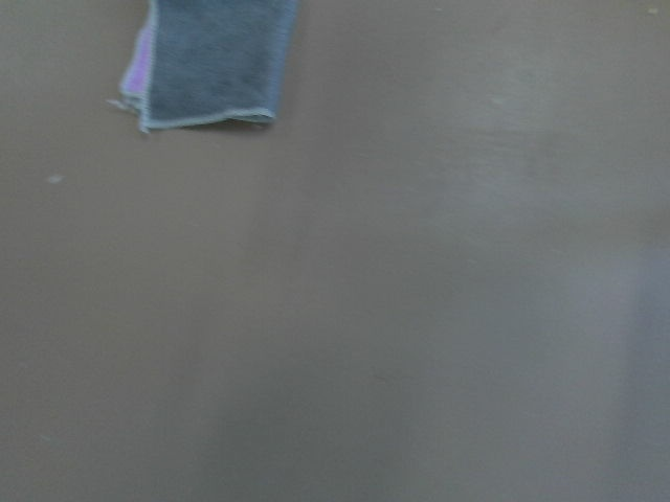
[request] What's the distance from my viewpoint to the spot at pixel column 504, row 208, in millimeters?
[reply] approx. 351 mm
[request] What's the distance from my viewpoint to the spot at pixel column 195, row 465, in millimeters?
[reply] approx. 328 mm
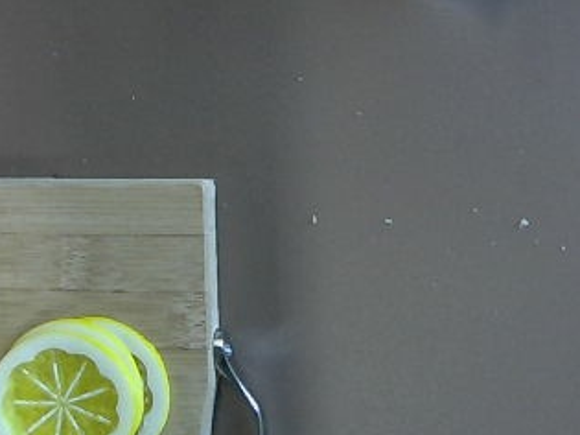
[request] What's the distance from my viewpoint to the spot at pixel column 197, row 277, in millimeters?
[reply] approx. 329 mm
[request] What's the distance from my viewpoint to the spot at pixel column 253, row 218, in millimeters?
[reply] approx. 340 mm
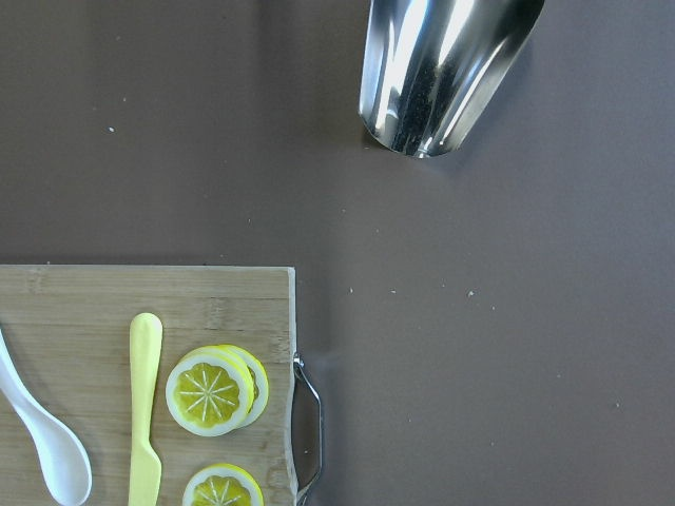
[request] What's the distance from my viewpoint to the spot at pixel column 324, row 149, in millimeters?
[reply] approx. 332 mm
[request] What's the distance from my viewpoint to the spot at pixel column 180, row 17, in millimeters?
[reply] approx. 336 mm
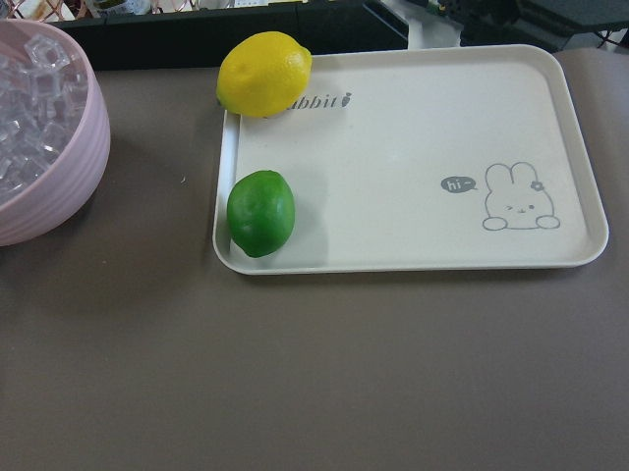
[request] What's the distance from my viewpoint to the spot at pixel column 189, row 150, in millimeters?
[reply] approx. 425 mm
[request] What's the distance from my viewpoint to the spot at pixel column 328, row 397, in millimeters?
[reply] approx. 328 mm
